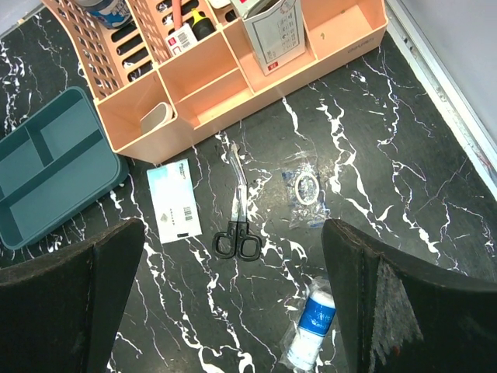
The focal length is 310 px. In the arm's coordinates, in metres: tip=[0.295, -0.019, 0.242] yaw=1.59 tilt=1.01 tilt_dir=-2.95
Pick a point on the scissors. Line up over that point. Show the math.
Scissors: at (237, 236)
Going straight down, the gripper lands at: (288, 222)
Error right in the image: about -0.063 m
Error up in the image: about -0.017 m
Image right, in the arm's axes = (cos(yaw), sin(yaw)) = (cos(1.59), sin(1.59)) = (-0.019, 1.000)
Image up, in the arm's axes = (-sin(yaw), cos(yaw)) = (-1.000, -0.019)
Move = error right * image right + error up * image up = -0.063 * (-0.019, 1.000) + (-0.017) * (-1.000, -0.019) = (0.018, -0.063) m
Goal = tip + move = (0.295, -0.019) + (0.018, -0.063) = (0.313, -0.082) m
Length of the move = sqrt(0.018^2 + (-0.063)^2) = 0.066 m
Already lined up (within 0.02 m)? 0.066 >= 0.02, so no
